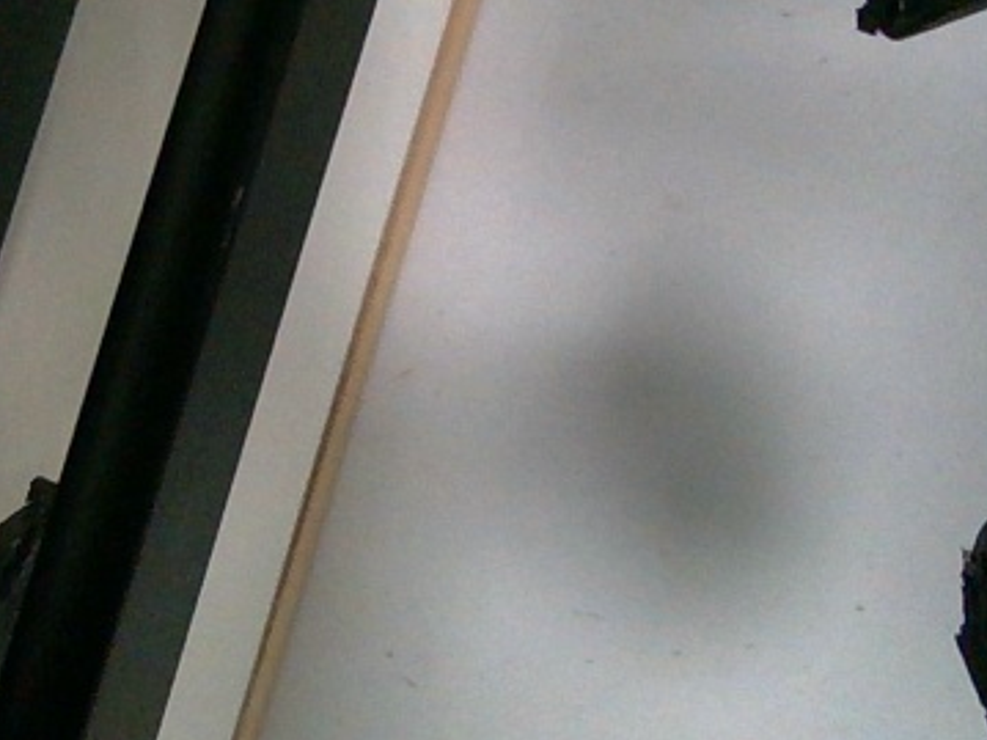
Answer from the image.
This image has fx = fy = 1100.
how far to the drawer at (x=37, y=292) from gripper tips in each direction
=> Shift 5.2 cm left, 0.5 cm up and 3.1 cm forward.
